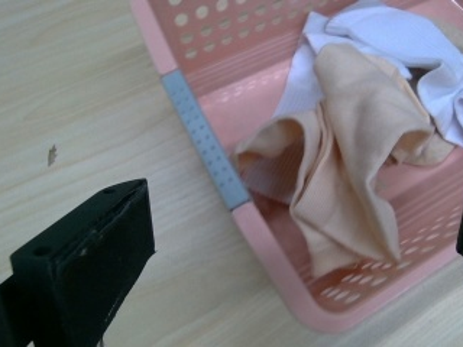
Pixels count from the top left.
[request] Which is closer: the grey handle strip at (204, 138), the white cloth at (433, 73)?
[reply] The grey handle strip.
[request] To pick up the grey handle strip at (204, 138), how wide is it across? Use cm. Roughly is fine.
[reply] 1 centimeter.
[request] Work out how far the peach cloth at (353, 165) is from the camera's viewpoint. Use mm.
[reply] 161 millimeters.
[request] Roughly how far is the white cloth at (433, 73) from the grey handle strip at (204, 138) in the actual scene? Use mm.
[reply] 171 millimeters.
